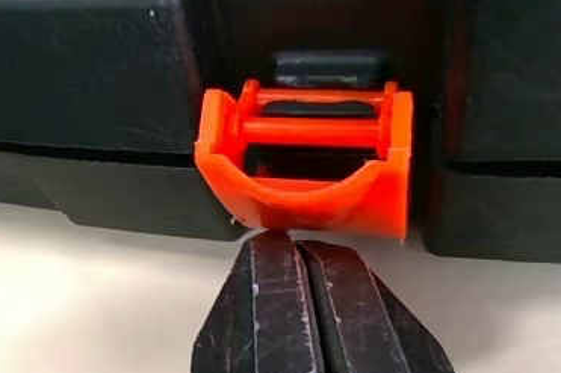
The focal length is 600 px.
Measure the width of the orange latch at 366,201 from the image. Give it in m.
0.020 m
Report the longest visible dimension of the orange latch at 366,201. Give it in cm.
2.9 cm
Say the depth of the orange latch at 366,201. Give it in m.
0.081 m
